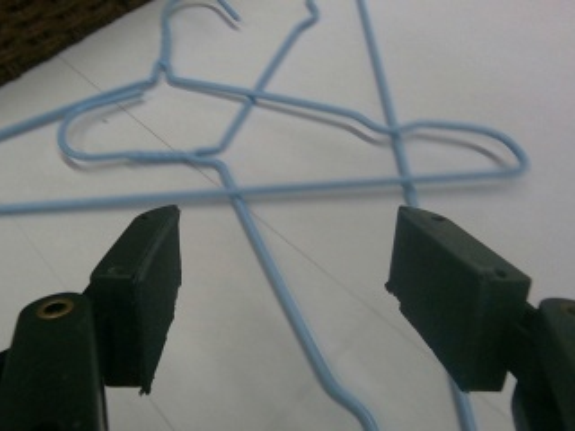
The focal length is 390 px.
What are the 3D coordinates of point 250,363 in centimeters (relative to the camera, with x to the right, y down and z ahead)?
(-1.6, 6.2, 16.2)

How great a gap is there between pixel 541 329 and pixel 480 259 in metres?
0.01

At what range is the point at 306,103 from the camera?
242 mm

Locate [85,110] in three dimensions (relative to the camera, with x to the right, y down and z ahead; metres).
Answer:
(-0.132, -0.069, 0.243)

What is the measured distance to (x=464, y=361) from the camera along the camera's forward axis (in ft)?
0.25

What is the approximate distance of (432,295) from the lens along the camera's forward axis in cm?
8.7

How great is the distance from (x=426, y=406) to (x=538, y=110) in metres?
0.18

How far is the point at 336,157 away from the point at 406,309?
136mm

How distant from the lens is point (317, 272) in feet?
0.61

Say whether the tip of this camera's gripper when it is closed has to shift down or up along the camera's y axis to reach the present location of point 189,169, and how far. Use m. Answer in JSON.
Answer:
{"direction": "up", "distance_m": 0.032}

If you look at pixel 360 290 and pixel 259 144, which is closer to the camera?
pixel 360 290

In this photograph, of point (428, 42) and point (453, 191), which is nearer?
point (453, 191)

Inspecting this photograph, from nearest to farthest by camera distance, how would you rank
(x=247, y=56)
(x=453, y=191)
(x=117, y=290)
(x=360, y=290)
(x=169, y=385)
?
(x=117, y=290)
(x=169, y=385)
(x=360, y=290)
(x=453, y=191)
(x=247, y=56)

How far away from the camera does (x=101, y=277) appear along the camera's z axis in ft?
0.21

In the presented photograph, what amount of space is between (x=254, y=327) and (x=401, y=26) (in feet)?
0.79

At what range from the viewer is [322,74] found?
260 mm

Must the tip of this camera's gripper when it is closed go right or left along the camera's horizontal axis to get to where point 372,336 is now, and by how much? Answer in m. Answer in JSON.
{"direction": "right", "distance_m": 0.037}

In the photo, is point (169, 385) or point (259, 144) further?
point (259, 144)

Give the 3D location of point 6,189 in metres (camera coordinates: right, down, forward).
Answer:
(-0.162, -0.015, 0.210)

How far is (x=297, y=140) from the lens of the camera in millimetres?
229

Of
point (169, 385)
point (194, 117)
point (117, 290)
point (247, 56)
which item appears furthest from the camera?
point (247, 56)

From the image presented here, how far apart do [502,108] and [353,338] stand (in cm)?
16.8

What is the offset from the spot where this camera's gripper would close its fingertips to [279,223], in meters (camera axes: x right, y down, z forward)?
(-0.003, -0.002, 0.086)

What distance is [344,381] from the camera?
0.16 m

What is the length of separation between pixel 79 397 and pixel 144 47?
0.29 m

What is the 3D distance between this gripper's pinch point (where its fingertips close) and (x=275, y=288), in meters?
0.07

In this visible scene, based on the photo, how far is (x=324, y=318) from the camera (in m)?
0.17
